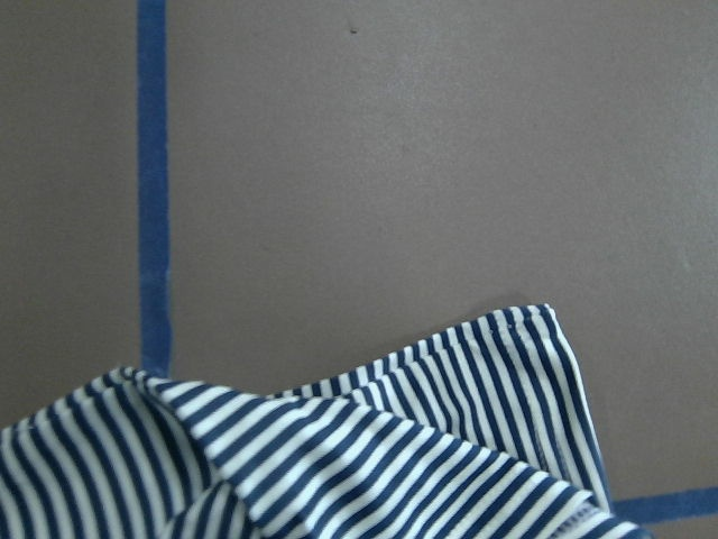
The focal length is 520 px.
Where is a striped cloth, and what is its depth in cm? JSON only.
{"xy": [460, 435], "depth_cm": 17.9}
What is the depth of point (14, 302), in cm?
16.6
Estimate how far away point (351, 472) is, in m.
0.166
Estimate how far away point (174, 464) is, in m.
0.161
